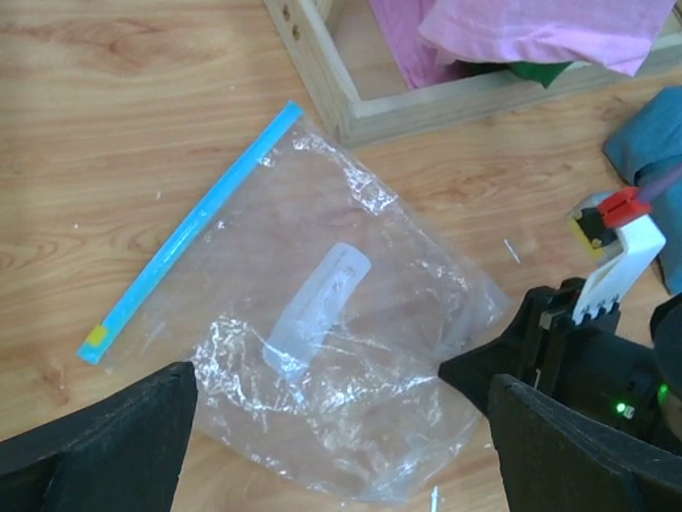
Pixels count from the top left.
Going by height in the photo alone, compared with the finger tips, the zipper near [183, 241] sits higher.
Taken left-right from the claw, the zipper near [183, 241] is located 0.126 m to the left.
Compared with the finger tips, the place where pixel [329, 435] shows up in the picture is lower.
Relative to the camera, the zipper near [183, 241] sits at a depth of 0.394 m.
